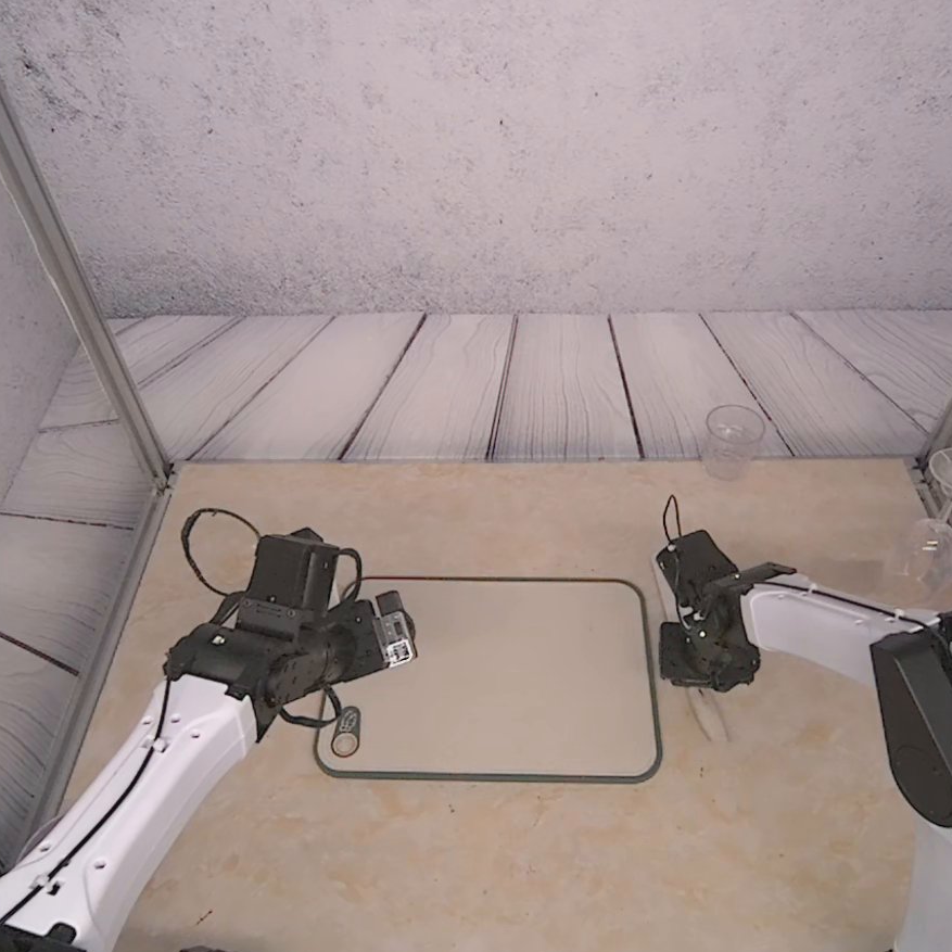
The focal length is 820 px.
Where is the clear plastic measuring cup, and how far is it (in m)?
(734, 430), 1.221 m
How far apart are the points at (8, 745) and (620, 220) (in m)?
0.923
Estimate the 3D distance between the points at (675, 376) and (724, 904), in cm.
67.6
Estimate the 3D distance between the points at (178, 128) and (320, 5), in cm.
21.1
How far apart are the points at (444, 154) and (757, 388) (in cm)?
54.3
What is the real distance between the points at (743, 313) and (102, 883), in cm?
96.0
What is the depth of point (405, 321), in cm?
109.0
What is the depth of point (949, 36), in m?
0.837
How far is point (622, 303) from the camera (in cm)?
106.7
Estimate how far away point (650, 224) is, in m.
0.992
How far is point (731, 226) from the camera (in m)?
0.990
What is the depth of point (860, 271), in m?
1.037
